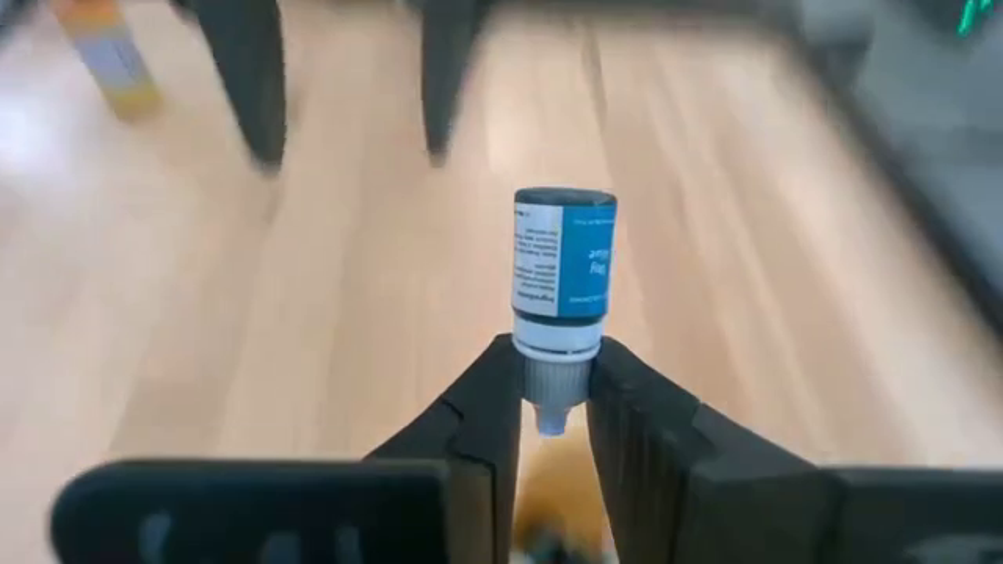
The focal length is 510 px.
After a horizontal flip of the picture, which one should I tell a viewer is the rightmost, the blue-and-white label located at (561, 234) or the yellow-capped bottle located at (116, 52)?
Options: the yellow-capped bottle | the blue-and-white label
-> the yellow-capped bottle
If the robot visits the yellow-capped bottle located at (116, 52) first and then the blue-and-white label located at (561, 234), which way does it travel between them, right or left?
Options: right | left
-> right
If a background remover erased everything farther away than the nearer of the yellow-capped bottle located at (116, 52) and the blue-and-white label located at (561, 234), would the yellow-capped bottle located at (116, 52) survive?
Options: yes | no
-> no
